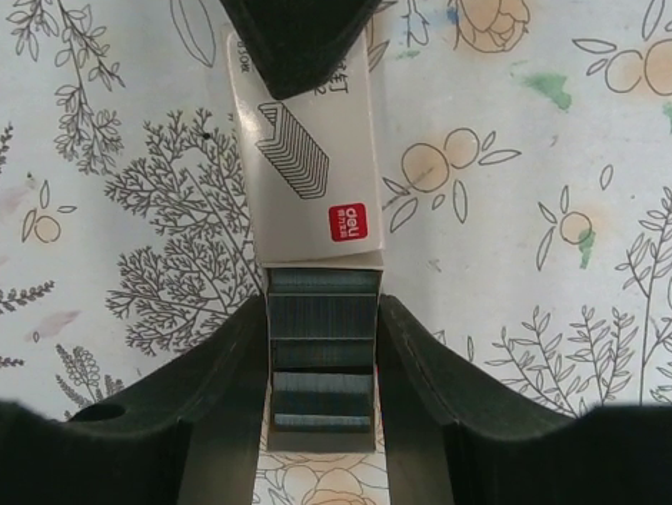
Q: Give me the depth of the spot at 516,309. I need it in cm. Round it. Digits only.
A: 15
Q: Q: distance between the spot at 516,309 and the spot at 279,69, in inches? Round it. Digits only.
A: 4
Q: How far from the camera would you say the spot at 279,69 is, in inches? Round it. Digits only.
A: 4
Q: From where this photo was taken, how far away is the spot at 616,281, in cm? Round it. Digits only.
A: 15
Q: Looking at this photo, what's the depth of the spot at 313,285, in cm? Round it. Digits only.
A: 14
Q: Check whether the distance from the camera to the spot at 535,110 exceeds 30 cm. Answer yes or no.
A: no
